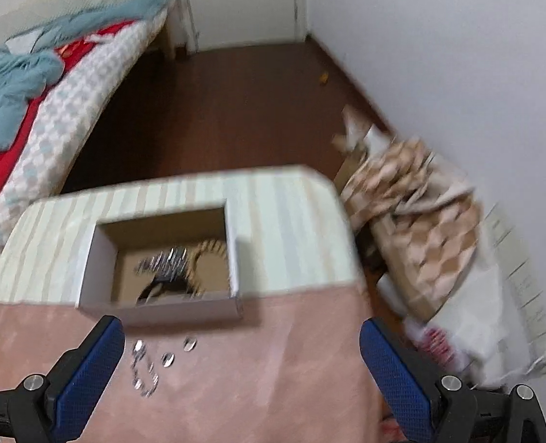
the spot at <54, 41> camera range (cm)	127.0
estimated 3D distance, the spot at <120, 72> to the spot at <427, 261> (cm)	121.4
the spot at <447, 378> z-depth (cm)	6.9
